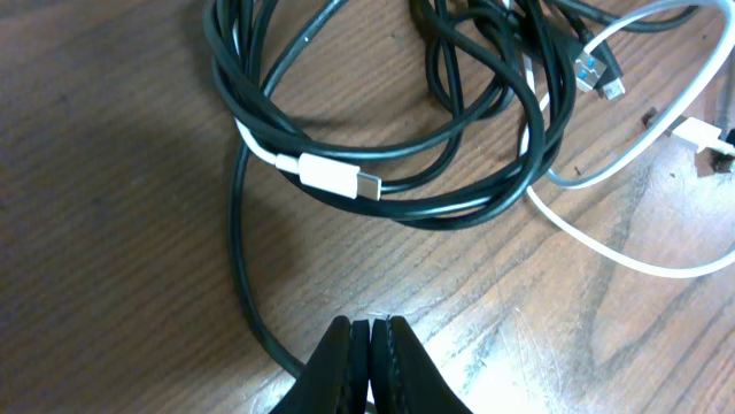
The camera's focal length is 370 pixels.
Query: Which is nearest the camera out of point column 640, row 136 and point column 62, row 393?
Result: point column 62, row 393
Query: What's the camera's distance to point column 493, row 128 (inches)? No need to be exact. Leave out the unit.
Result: 6
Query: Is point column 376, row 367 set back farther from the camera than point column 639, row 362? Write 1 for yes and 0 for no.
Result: 0
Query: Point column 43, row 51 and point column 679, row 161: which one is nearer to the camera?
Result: point column 43, row 51
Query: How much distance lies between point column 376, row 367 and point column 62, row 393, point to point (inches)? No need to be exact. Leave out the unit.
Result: 4
